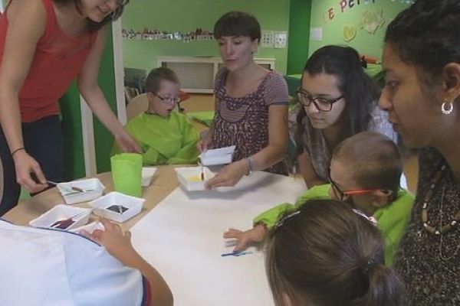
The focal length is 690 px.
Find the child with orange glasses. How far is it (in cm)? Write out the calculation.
Location: (354, 188)
Endpoints: (224, 236), (402, 171)
Size in the image = √((402 - 224)² + (236 - 171)²) = 189 px
Actual size ≈ 45.4 cm
Distance from the camera = focal length · actual size / size in the image = 690 · 45.4 / 189 = 165.7 cm
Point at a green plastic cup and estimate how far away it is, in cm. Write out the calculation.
Location: (127, 174)
Endpoints: (123, 153), (131, 195)
Size in the image = √((131 - 123)² + (195 - 153)²) = 43 px
Actual size ≈ 12.2 cm
Distance from the camera = focal length · actual size / size in the image = 690 · 12.2 / 43 = 195.8 cm
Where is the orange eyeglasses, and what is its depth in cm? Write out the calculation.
Location: (353, 192)
Endpoints: (332, 188), (391, 193)
Size in the image = √((391 - 332)² + (193 - 188)²) = 59 px
Actual size ≈ 14.2 cm
Distance from the camera = focal length · actual size / size in the image = 690 · 14.2 / 59 = 166.1 cm
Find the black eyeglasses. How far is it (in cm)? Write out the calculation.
Location: (316, 100)
Endpoints: (297, 96), (332, 104)
Size in the image = √((332 - 297)² + (104 - 96)²) = 36 px
Actual size ≈ 10.2 cm
Distance from the camera = focal length · actual size / size in the image = 690 · 10.2 / 36 = 195.5 cm
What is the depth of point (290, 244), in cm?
127.0
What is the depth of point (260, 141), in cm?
236.2
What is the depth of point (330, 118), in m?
1.939
